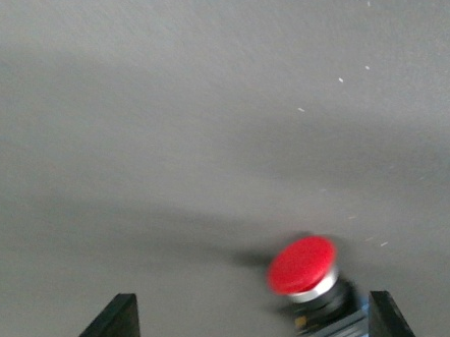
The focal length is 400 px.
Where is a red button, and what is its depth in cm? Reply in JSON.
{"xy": [298, 269], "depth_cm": 20.6}
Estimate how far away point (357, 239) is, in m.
0.23
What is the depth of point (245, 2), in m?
0.19
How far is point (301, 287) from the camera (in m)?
0.20
